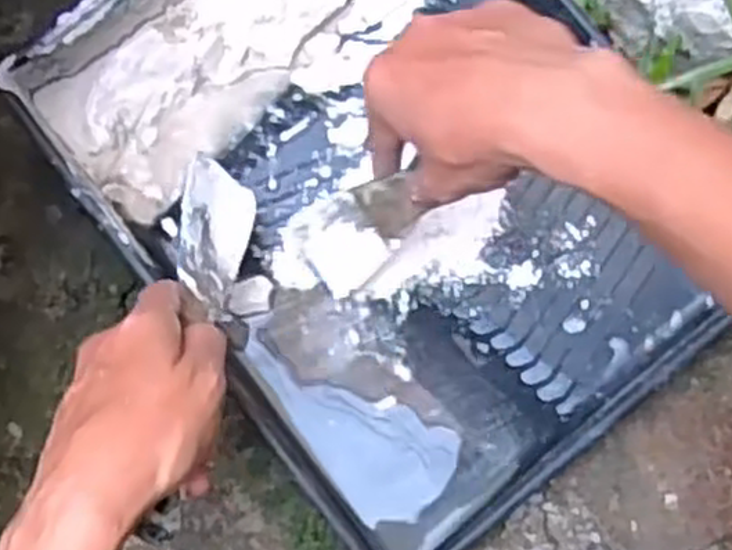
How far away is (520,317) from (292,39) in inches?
8.48

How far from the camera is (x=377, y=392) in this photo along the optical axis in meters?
0.54

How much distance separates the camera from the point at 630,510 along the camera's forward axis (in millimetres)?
533

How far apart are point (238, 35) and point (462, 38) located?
24.2 centimetres

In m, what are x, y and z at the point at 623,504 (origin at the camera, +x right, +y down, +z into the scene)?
(0.141, 0.125, 0.534)

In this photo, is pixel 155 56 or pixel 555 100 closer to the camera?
pixel 555 100

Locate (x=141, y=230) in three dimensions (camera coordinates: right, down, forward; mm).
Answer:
(-127, -25, 552)

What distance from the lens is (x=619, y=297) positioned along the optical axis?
0.54m

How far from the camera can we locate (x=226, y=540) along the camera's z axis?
543 mm

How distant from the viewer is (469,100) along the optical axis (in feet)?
1.14

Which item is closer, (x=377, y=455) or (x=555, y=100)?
(x=555, y=100)

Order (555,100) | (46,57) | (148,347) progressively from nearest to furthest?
(555,100)
(148,347)
(46,57)

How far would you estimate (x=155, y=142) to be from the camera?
1.896ft

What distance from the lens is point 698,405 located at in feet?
1.78

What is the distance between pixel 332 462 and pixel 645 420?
174 mm

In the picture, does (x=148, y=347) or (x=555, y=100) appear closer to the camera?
(x=555, y=100)

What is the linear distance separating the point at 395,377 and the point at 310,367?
47 millimetres

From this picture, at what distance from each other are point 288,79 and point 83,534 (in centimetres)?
33.7

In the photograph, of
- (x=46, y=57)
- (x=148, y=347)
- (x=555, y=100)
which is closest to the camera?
(x=555, y=100)

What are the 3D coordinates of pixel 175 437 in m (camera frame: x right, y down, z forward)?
(-0.070, 0.059, 0.358)

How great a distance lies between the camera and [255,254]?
55.7 centimetres

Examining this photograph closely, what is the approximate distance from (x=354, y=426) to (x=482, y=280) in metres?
0.11

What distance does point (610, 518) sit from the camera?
534 mm
